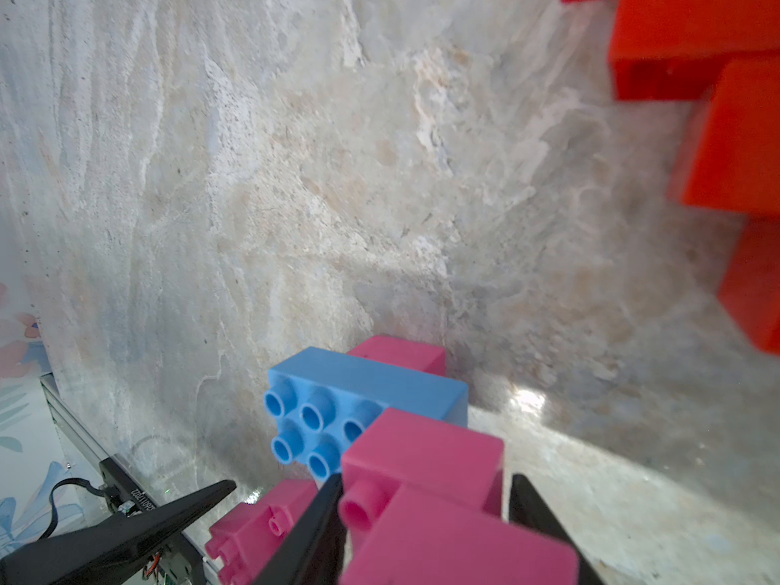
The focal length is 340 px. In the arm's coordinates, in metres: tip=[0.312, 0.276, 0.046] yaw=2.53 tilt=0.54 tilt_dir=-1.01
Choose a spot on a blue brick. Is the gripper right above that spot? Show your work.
Blue brick: pixel (333, 390)
Spot straight below the gripper: (480, 427)
Offset right in the image ~ -0.032 m
Offset up in the image ~ 0.024 m
Image right, in the arm's axes = (cos(yaw), sin(yaw)) = (cos(2.53), sin(2.53)) = (-0.819, 0.574)
Image up, in the arm's axes = (-sin(yaw), cos(yaw)) = (-0.574, -0.819)
Move = offset right * image right + offset up * image up = -0.032 * (-0.819, 0.574) + 0.024 * (-0.574, -0.819) = (0.012, -0.038) m
Goal = tip + move = (0.312, 0.276) + (0.012, -0.038) = (0.324, 0.238) m
Distance to move = sqrt(0.012**2 + (-0.038)**2) = 0.040 m
Lined up (within 0.02 m)? 0.040 >= 0.02, so no
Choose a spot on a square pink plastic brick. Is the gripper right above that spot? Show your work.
Square pink plastic brick: pixel (416, 451)
Spot straight below the gripper: (480, 427)
Offset right in the image ~ 0.003 m
Offset up in the image ~ 0.024 m (as if seen from straight overhead; perspective puts the point's pixel below the landing spot)
Image right, in the arm's axes = (cos(yaw), sin(yaw)) = (cos(2.53), sin(2.53)) = (-0.819, 0.574)
Image up, in the arm's axes = (-sin(yaw), cos(yaw)) = (-0.574, -0.819)
Move = offset right * image right + offset up * image up = 0.003 * (-0.819, 0.574) + 0.024 * (-0.574, -0.819) = (-0.016, -0.018) m
Goal = tip + move = (0.312, 0.276) + (-0.016, -0.018) = (0.296, 0.258) m
Distance to move = sqrt((-0.016)**2 + (-0.018)**2) = 0.024 m
Lined up (within 0.02 m)? 0.024 >= 0.02, so no
